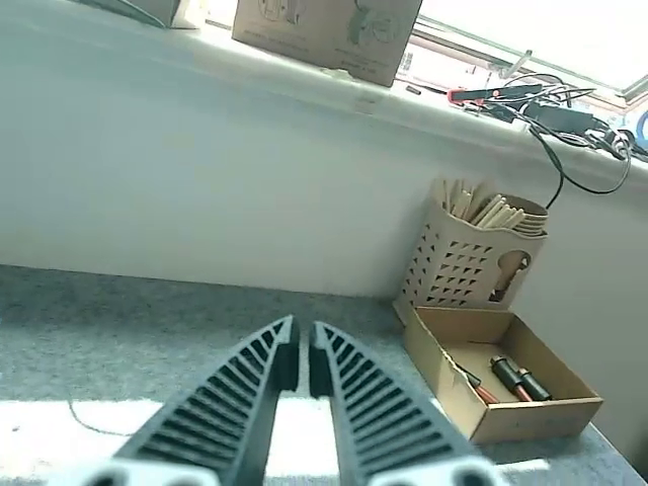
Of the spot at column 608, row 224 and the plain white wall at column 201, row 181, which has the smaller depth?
The plain white wall at column 201, row 181
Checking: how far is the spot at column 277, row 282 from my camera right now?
561mm
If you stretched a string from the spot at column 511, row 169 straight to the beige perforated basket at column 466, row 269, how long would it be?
136mm
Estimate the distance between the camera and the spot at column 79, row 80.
404mm
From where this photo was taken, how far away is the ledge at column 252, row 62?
418mm
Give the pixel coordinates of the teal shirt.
I don't see the teal shirt anywhere in the frame.
